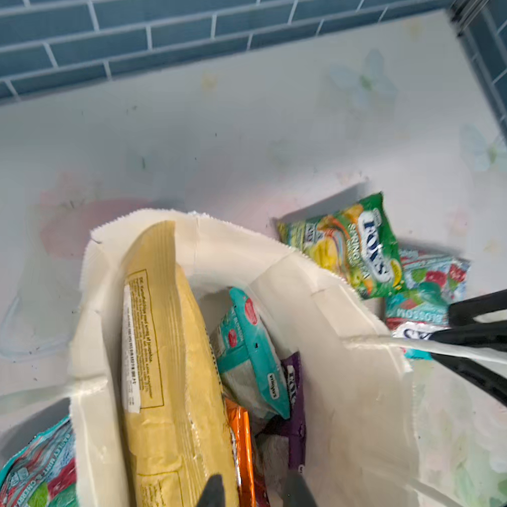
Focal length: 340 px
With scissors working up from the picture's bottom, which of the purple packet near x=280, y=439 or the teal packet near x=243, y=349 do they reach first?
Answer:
the purple packet
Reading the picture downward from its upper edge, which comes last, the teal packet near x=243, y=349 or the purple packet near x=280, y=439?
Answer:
the purple packet
